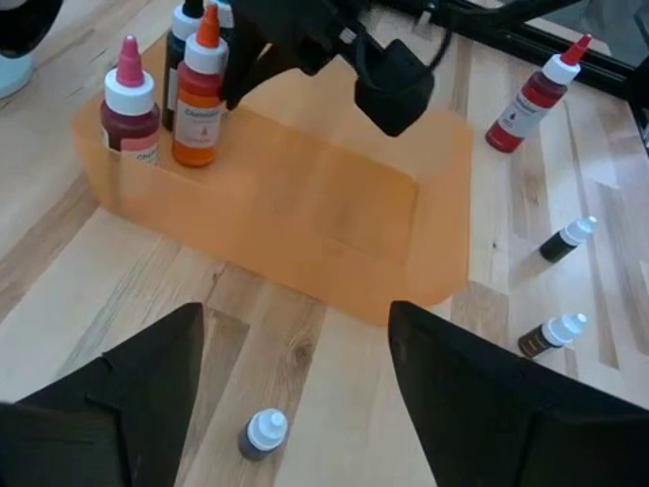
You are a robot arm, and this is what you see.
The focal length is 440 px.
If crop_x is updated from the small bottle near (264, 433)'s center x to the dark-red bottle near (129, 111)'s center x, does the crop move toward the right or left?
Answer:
left
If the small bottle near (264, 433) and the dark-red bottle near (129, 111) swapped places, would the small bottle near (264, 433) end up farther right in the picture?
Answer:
no
